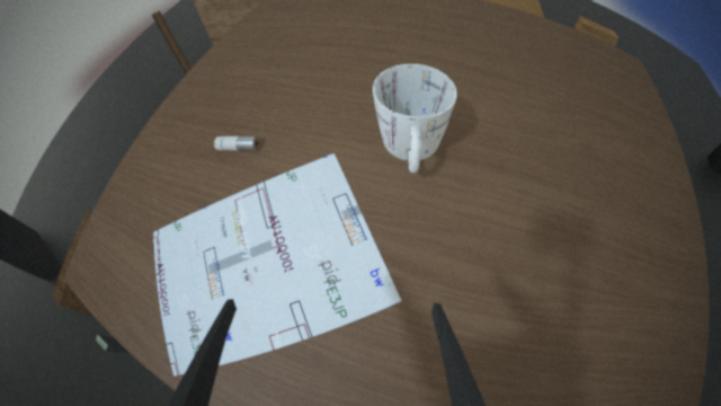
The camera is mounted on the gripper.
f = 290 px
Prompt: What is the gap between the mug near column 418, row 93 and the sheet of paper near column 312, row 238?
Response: 0.066 m

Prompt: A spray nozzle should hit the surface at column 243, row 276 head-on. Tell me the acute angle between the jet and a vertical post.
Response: 0 degrees

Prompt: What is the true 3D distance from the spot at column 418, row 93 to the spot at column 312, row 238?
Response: 0.233 m

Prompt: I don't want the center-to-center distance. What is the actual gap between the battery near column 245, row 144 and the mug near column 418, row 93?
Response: 0.177 m

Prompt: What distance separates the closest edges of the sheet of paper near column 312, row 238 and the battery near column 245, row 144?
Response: 0.055 m

